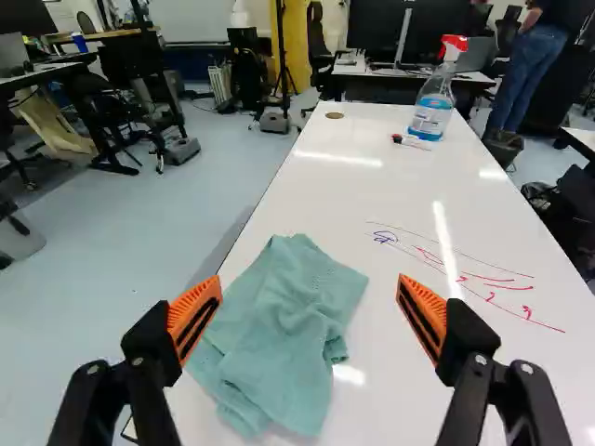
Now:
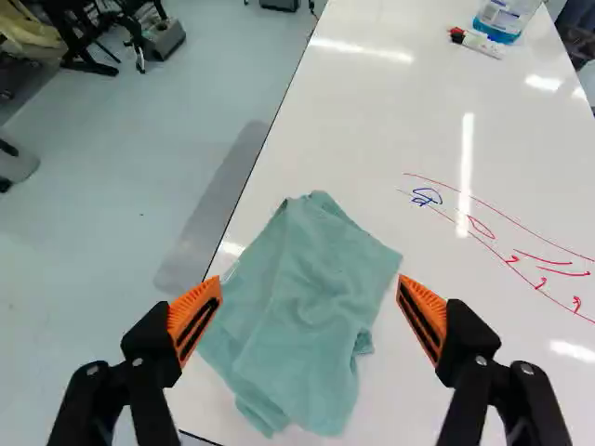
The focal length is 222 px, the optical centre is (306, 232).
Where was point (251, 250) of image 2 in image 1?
[240, 279]
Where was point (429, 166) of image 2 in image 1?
[385, 217]
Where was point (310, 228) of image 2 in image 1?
[291, 256]
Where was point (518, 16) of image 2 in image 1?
[437, 123]
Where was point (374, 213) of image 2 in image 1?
[344, 249]
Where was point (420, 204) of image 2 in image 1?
[380, 242]
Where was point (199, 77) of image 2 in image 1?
[207, 177]
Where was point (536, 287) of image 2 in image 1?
[487, 300]
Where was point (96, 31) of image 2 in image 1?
[126, 143]
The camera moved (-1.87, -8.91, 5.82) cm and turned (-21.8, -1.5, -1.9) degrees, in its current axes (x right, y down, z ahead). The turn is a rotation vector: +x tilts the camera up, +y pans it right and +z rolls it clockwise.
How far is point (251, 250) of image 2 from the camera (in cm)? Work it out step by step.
Match in image 1: (240, 279)
Lens distortion: small
With the camera's turn undone = (240, 279) rotated by (21.8, 1.5, 1.9) degrees = (247, 191)
Shift in y = 191 − 250 = -59 px
Pixels from centre = 191 − 232 = -41 px
Depth = (focal length × move down − pixels from centre × move ahead) ÷ shift = (222 × (-8.91) − (-41) × 5.82) ÷ (-59) = (-1978.02 − (-238.62)) ÷ (-59) = -1739.4 ÷ (-59) = 29.5 cm
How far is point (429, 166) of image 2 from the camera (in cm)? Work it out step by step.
Match in image 1: (385, 217)
Lens distortion: small
With the camera's turn undone = (385, 217) rotated by (21.8, 1.5, 1.9) degrees = (402, 128)
Shift in y = 128 − 166 = -38 px
Pixels from centre = 128 − 232 = -104 px
Depth = (focal length × move down − pixels from centre × move ahead) ÷ shift = (222 × (-8.91) − (-104) × 5.82) ÷ (-38) = (-1978.02 − (-605.28)) ÷ (-38) = -1372.74 ÷ (-38) = 36.1 cm
